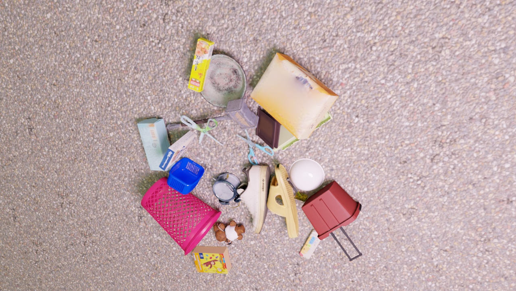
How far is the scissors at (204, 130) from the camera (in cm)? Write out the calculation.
Edges: (180, 116), (223, 145)
Physical size parallel to the image plane ~ 15.8 cm
Size in pixels = sqrt((223 - 180)**2 + (145 - 116)**2) = 52 px
Focal length ~ 370 px
Depth = focal length * physical size / size in pixels = 370 * 15.8 / 52 = 112.4 cm
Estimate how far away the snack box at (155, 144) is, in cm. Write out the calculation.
Edges: (146, 118), (161, 170)
Physical size parallel to the image plane ~ 17.9 cm
Size in pixels = sqrt((161 - 146)**2 + (170 - 118)**2) = 54 px
Depth = focal length * physical size / size in pixels = 370 * 17.9 / 54 = 122.6 cm
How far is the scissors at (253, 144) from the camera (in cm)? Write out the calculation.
Edges: (238, 134), (256, 164)
Physical size parallel to the image plane ~ 10.6 cm
Size in pixels = sqrt((256 - 238)**2 + (164 - 134)**2) = 35 px
Depth = focal length * physical size / size in pixels = 370 * 10.6 / 35 = 112.1 cm
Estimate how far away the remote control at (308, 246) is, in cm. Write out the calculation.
Edges: (317, 232), (303, 257)
Physical size parallel to the image plane ~ 9.4 cm
Size in pixels = sqrt((317 - 303)**2 + (257 - 232)**2) = 29 px
Depth = focal length * physical size / size in pixels = 370 * 9.4 / 29 = 119.9 cm
